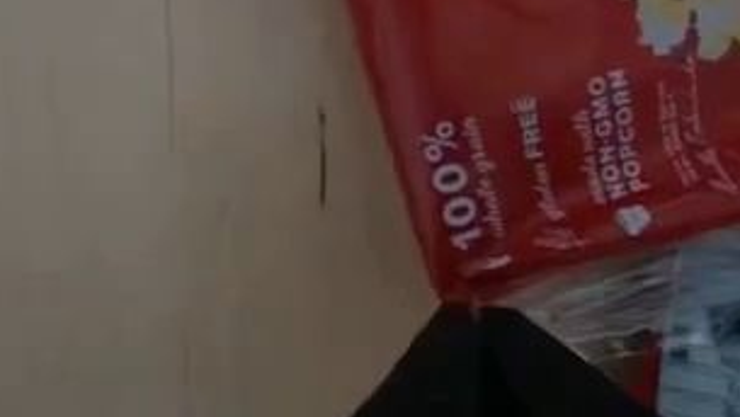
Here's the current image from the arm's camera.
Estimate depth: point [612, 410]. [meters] 0.072 meters
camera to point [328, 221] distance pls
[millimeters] 120 millimeters
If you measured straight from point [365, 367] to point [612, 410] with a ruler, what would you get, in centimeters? 5.4 centimeters
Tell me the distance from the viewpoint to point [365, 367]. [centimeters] 12.0 centimeters
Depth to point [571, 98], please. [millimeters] 104 millimeters
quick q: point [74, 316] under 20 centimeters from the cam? yep
